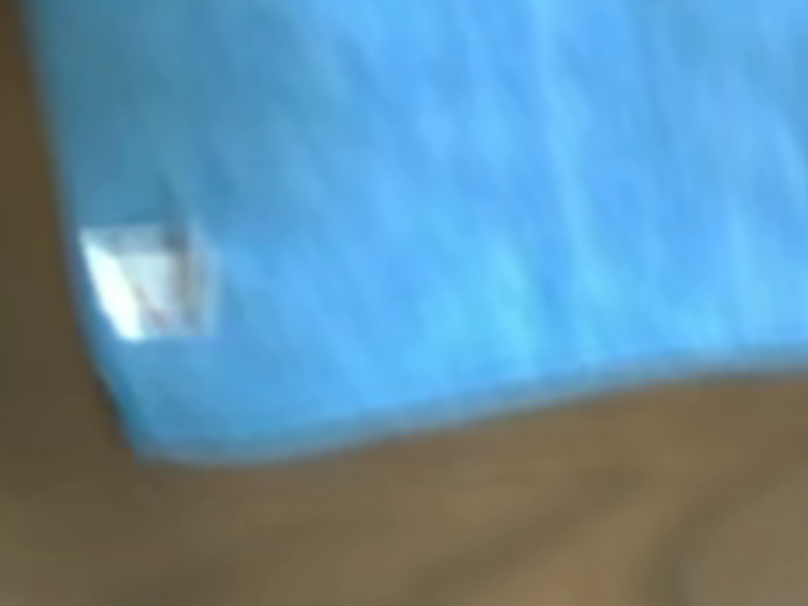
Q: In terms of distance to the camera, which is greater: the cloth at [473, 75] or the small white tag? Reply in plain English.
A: Of the cloth at [473, 75] and the small white tag, the camera is farther from the cloth.
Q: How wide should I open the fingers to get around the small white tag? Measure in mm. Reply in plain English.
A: Edge to edge, the small white tag spans 28 millimeters.
